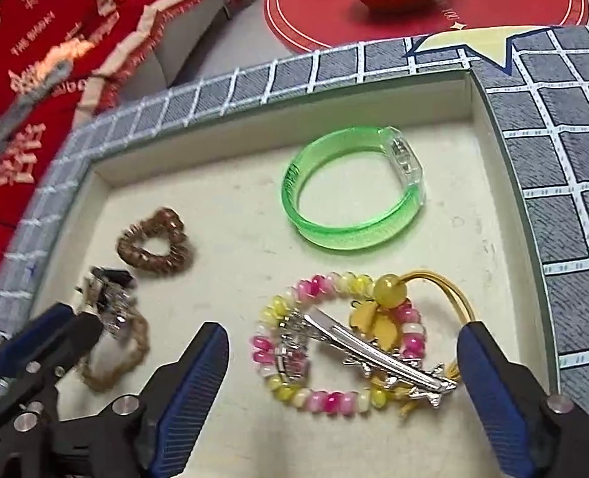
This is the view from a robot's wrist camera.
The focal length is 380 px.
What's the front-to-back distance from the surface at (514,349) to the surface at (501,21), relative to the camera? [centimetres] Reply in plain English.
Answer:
In this image, the surface at (501,21) is behind the surface at (514,349) by roughly 29.7 centimeters.
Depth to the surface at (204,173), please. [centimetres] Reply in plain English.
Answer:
The camera sees the surface at (204,173) at a depth of 25.2 centimeters.
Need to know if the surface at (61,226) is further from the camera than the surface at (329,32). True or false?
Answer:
False
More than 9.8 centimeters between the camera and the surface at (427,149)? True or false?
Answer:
True
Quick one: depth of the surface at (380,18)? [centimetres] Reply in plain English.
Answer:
Measured from the camera, the surface at (380,18) is 52.4 centimeters away.
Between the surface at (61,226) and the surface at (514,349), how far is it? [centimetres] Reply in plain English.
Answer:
The distance from the surface at (514,349) to the surface at (61,226) is 29.4 centimeters.
